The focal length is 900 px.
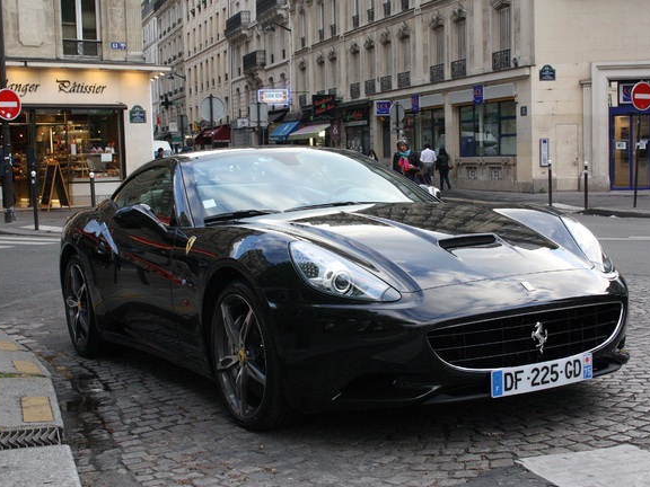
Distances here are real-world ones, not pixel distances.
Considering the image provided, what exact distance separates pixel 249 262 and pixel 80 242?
103 inches

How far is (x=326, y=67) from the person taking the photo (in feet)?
163

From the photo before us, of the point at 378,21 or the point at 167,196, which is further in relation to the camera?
the point at 378,21

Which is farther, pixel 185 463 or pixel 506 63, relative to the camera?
pixel 506 63

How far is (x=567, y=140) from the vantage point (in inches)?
1187

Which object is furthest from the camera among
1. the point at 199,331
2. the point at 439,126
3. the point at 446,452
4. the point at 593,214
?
the point at 439,126

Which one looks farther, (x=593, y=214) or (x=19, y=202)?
(x=19, y=202)

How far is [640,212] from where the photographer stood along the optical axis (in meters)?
20.5

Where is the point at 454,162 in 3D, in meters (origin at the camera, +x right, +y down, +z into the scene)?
(5.15, -3.22, 35.95)

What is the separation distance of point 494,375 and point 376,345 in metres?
0.53

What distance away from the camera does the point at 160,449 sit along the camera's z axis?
13.8 feet

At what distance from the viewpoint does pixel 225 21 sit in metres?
71.0

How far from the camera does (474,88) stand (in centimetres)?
3357

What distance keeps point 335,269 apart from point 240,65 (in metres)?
64.4

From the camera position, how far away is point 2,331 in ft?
23.5

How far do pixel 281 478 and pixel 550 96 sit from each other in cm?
2812

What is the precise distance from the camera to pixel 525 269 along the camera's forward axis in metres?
4.13

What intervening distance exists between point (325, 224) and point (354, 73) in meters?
42.5

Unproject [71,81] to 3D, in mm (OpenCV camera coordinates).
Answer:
(-7773, -4969, 27701)

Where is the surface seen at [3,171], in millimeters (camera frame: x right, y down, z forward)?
(-7976, -1780, 22436)

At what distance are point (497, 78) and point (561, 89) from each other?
2868mm

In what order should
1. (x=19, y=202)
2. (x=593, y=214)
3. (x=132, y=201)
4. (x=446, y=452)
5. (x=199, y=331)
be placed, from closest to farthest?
(x=446, y=452) → (x=199, y=331) → (x=132, y=201) → (x=593, y=214) → (x=19, y=202)

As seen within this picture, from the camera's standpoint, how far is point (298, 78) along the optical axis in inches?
2147
